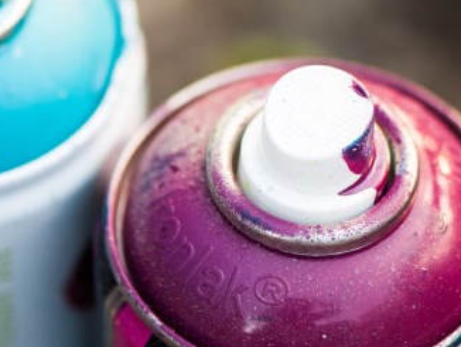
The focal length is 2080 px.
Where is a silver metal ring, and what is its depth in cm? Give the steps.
Pixel: (297, 232)
Endpoints: (209, 184), (413, 193)
Apparent size = √((413 − 209)² + (193 − 184)²) = 204 px
True size ≈ 3.2 cm
Depth = focal length × true size ÷ apparent size = 2080 × 3.2 ÷ 204 = 32.6 cm
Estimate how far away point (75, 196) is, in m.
0.347
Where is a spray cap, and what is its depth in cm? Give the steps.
Pixel: (311, 149)
Endpoints: (296, 221), (328, 67)
Apparent size = √((328 − 296)² + (221 − 67)²) = 157 px
True size ≈ 2.4 cm
Depth = focal length × true size ÷ apparent size = 2080 × 2.4 ÷ 157 = 31.8 cm
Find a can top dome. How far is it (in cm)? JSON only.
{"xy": [311, 268], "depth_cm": 32.1}
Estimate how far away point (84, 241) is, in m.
0.358
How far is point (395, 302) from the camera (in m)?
0.322
